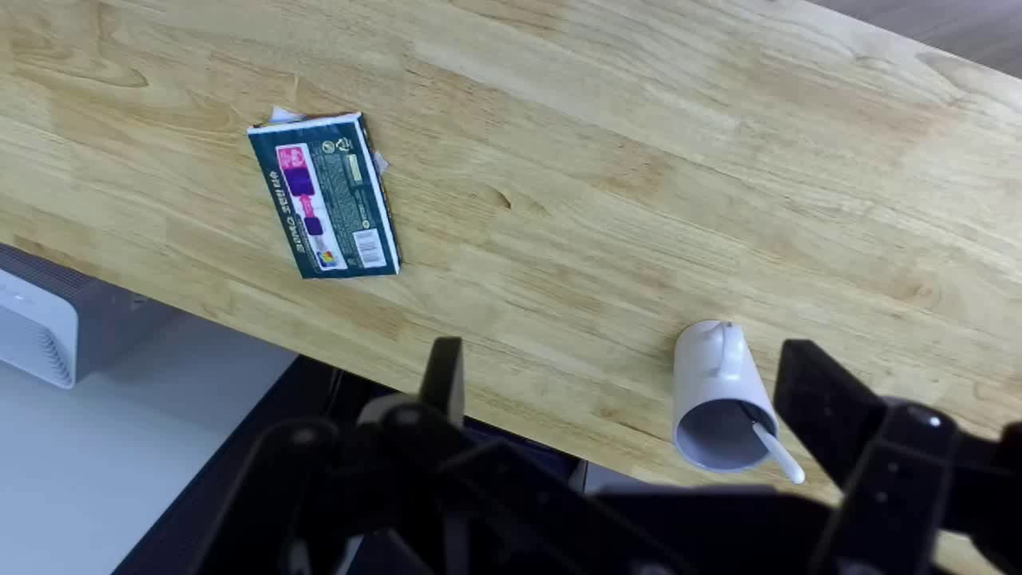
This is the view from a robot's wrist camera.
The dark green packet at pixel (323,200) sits 56 cm from the camera.
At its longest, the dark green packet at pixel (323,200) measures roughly 16 cm.
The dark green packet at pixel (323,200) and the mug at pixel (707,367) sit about 39 cm from each other.
